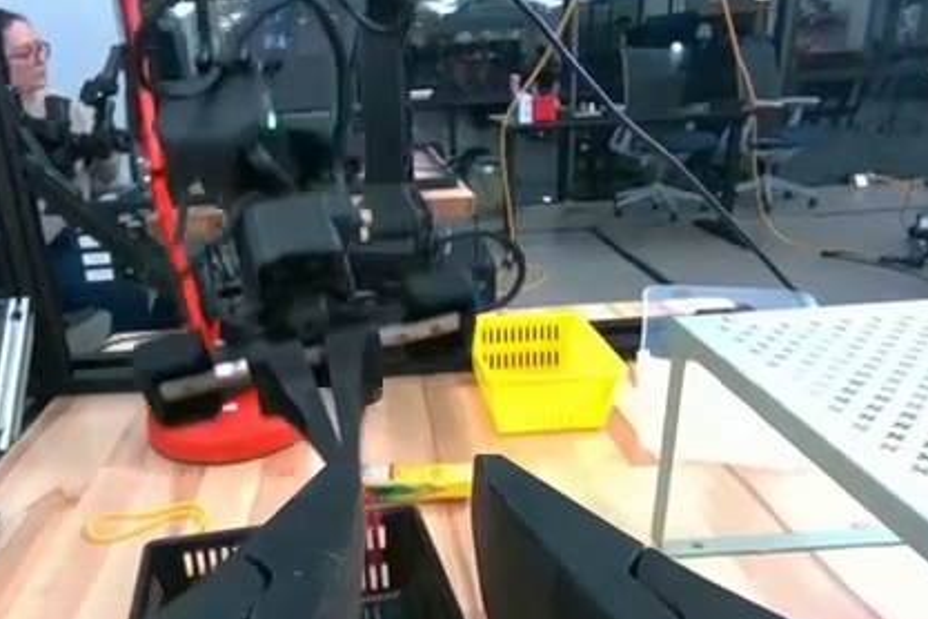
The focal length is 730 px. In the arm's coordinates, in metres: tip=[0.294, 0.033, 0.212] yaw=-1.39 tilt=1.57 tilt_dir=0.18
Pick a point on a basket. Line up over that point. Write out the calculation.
Basket: pixel (415, 615)
Spot straight below the gripper: below the image
Offset right in the image ≈ -0.004 m
Offset up in the image ≈ 0.230 m
Image right, in the arm's axes = (cos(yaw), sin(yaw)) = (cos(-1.39), sin(-1.39)) = (0.180, -0.984)
Image up, in the arm's axes = (-sin(yaw), cos(yaw)) = (0.984, 0.180)
Move = offset right * image right + offset up * image up = -0.004 * (0.180, -0.984) + 0.230 * (0.984, 0.180) = (0.226, 0.045) m
Target = tip + move = (0.294, 0.033) + (0.226, 0.045) = (0.520, 0.078) m
Length of the move = sqrt(0.226^2 + 0.045^2) = 0.230 m
Already lined up (within 0.02 m)? 0.230 >= 0.02, so no
